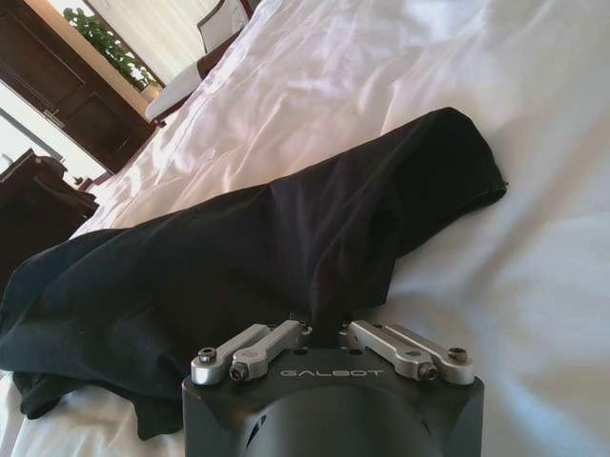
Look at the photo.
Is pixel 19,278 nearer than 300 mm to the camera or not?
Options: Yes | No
No

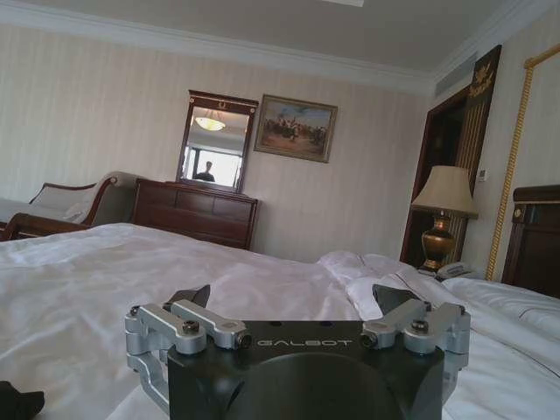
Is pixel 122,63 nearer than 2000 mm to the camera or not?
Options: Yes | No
No

